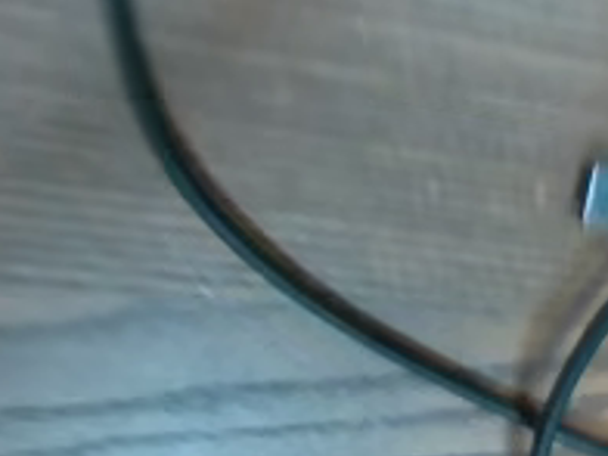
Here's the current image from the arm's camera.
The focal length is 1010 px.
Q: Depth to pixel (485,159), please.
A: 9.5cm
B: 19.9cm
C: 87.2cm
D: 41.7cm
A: B: 19.9cm
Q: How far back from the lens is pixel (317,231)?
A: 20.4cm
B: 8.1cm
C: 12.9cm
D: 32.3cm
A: A: 20.4cm
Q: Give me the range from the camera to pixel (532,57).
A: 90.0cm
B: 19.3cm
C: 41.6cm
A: B: 19.3cm
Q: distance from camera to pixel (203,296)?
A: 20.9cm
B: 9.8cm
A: A: 20.9cm
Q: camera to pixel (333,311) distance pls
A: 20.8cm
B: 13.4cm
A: A: 20.8cm
